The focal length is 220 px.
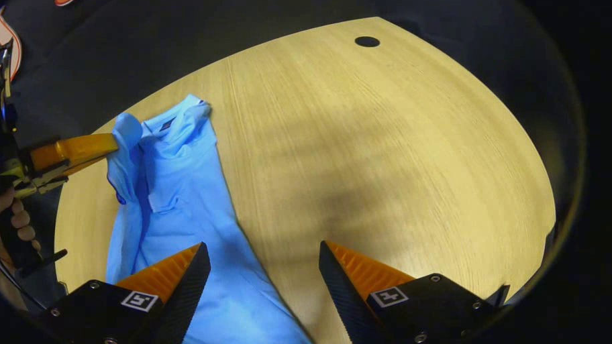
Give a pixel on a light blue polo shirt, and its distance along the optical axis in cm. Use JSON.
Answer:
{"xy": [183, 204], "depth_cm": 25.8}

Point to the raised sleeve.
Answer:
(123, 154)

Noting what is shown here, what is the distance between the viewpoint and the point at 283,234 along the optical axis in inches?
9.05

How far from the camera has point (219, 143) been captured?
31.4 centimetres

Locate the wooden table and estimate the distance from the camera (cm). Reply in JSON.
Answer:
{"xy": [398, 164], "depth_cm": 24.6}

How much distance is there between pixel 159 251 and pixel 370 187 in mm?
289

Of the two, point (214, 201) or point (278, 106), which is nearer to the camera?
point (214, 201)

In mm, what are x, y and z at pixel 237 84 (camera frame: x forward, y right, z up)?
(388, -134, 205)

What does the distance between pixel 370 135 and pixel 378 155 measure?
0.04m

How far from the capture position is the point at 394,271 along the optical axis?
0.10 m

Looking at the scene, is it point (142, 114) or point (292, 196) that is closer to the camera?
point (292, 196)

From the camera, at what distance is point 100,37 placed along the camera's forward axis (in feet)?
0.63

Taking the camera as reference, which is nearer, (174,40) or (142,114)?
(174,40)

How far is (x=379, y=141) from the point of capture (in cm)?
26.7

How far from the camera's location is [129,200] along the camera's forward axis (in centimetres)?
22.9

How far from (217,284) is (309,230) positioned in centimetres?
13.0

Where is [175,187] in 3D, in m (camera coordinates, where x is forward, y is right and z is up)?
(0.274, -0.190, -0.030)

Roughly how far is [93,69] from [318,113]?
1.732 ft

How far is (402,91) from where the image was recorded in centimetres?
30.1

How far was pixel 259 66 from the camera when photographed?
16.02 inches
